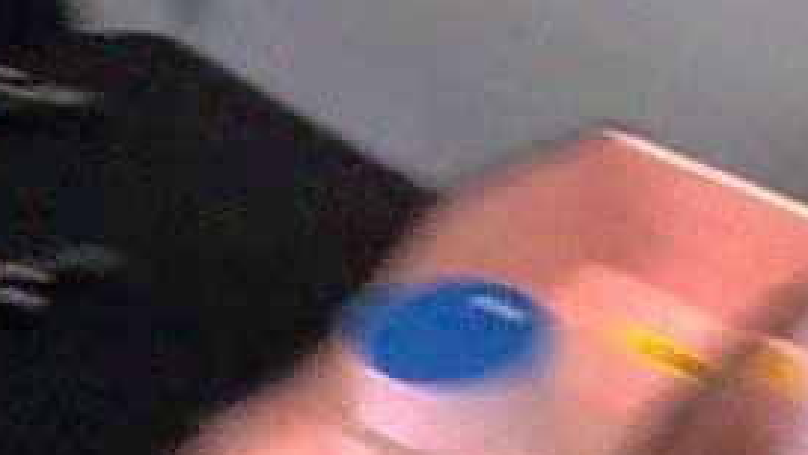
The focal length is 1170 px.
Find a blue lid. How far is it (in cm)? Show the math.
Pixel: (444, 331)
Opposite edges: (343, 333), (554, 333)
Apparent size = 554 - 343 = 211 px
Actual size: about 5.4 cm
Distance = focal length * actual size / apparent size = 1170 * 5.4 / 211 = 29.9 cm
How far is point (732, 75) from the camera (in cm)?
47.8
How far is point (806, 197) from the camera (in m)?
0.47
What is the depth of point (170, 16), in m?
0.88
